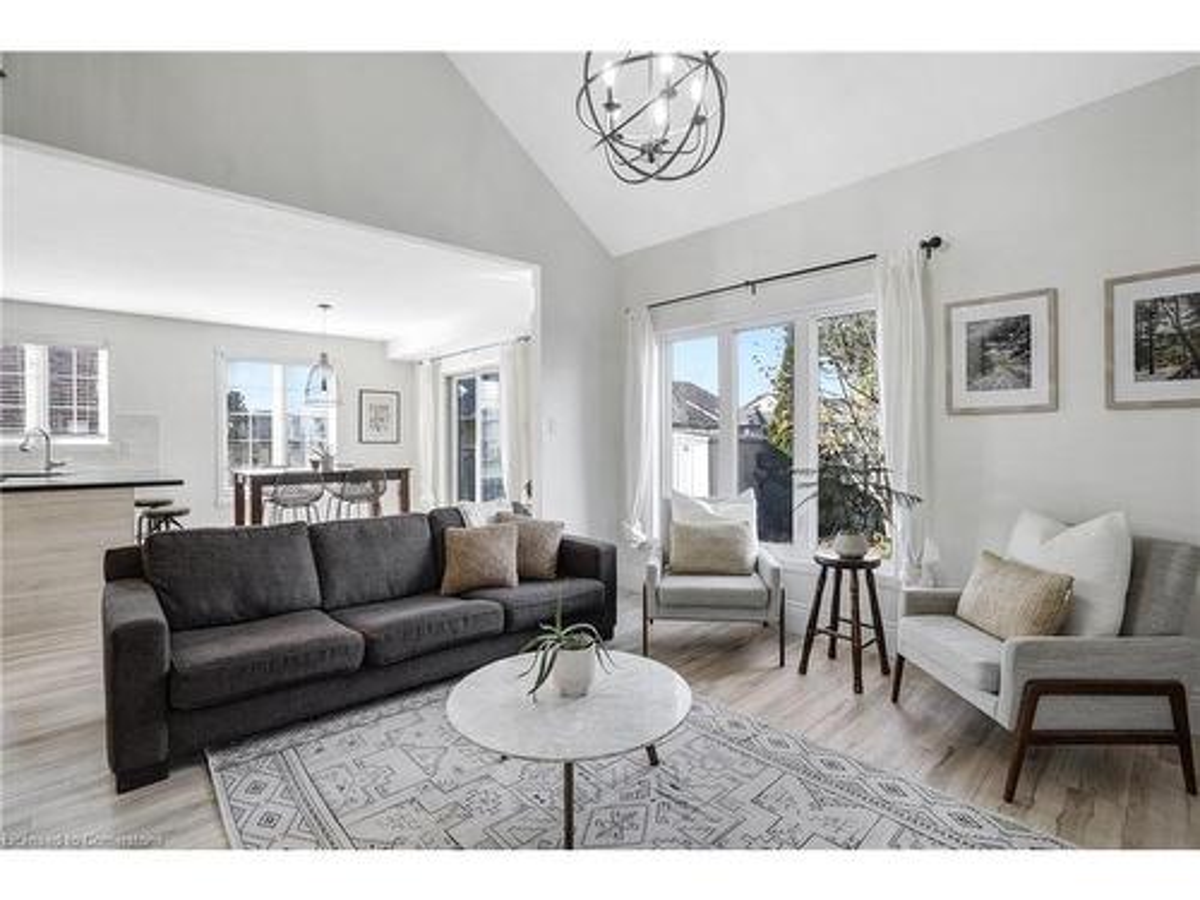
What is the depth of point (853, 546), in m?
3.070
